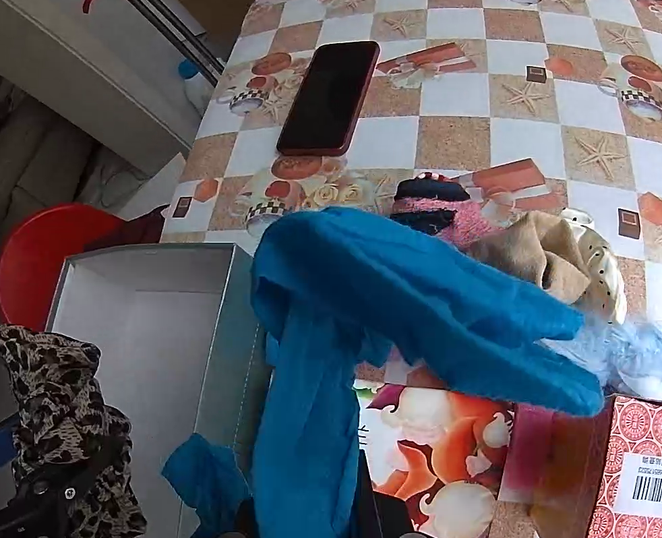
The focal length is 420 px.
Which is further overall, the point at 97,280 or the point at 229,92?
the point at 229,92

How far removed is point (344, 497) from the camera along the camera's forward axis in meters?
0.09

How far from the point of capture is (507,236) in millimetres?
222

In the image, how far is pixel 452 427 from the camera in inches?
8.32

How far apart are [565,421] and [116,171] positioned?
1.68m

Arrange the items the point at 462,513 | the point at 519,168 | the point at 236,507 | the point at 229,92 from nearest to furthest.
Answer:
1. the point at 236,507
2. the point at 462,513
3. the point at 519,168
4. the point at 229,92

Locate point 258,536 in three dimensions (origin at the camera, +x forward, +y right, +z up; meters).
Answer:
(0.074, -0.016, -0.056)

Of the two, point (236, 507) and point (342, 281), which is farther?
point (236, 507)

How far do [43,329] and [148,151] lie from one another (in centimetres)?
73.9

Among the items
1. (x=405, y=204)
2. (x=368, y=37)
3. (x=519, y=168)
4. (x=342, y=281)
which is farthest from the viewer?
(x=368, y=37)

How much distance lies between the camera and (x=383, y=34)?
0.44 m

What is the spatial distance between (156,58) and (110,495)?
1223mm

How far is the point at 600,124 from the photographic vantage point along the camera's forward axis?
0.31 m

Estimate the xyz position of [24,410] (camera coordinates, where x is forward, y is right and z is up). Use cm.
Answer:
(11.9, -11.6, -4.7)

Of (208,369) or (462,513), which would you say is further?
(208,369)

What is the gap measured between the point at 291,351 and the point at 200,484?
0.237ft

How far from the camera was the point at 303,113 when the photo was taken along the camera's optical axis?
0.42 metres

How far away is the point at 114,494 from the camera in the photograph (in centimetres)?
14.7

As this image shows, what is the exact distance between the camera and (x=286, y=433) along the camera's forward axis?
88 millimetres

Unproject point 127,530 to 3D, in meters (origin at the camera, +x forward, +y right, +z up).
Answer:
(0.151, -0.099, -0.120)

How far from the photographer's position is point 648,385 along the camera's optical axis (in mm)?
203

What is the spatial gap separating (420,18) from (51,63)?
90.1 centimetres

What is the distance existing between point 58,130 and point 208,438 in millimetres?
1397
